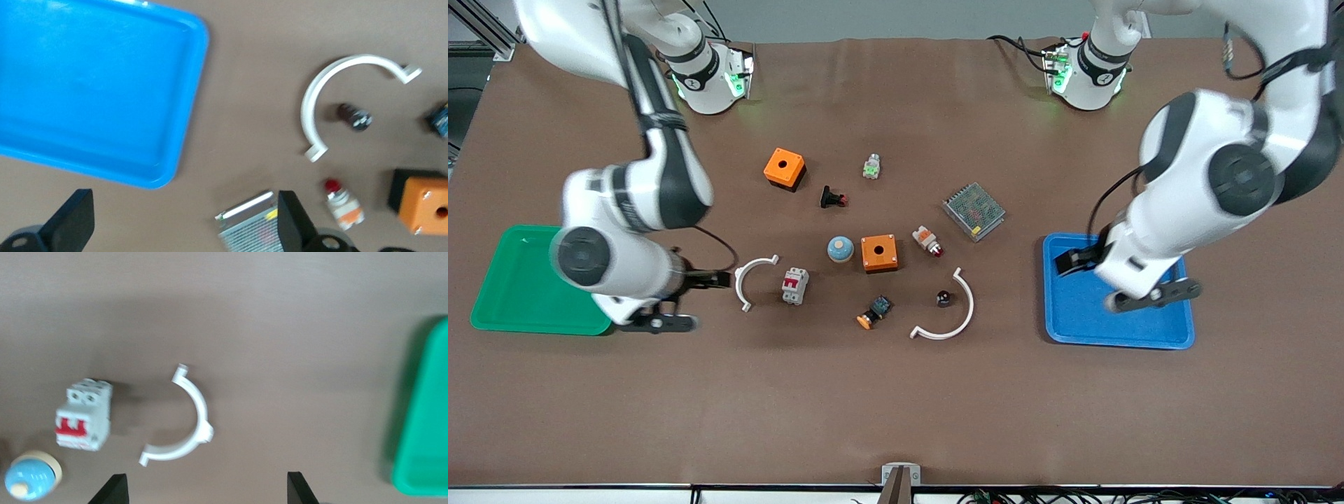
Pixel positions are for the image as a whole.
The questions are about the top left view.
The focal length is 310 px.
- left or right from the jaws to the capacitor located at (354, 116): right
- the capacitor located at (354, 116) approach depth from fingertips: 27 cm
